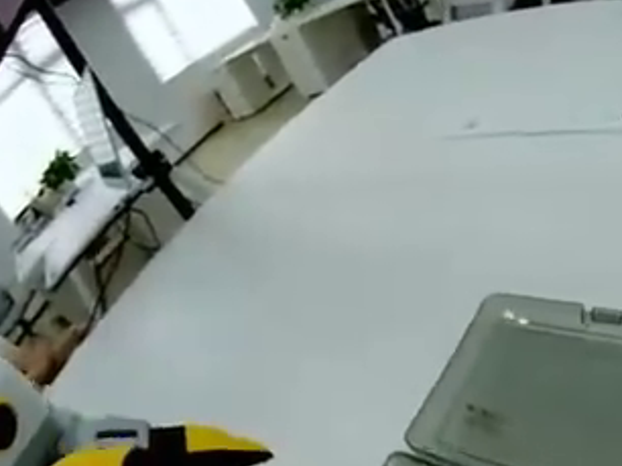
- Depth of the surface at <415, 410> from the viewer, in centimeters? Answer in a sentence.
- The distance from the camera to the surface at <415, 410> is 25.5 centimeters.
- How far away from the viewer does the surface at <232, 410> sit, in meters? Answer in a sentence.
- The range from the camera to the surface at <232, 410> is 0.346 meters.
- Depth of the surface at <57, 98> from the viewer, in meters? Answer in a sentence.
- The surface at <57, 98> lies at roughly 3.893 meters from the camera.
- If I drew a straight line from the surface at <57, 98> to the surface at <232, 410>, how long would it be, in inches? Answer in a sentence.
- From the surface at <57, 98> to the surface at <232, 410> it is 186.5 inches.
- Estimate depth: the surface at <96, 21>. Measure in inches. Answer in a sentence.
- From where the picture was taken, the surface at <96, 21> is about 156.5 inches away.
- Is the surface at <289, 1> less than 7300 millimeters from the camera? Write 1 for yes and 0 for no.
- 1
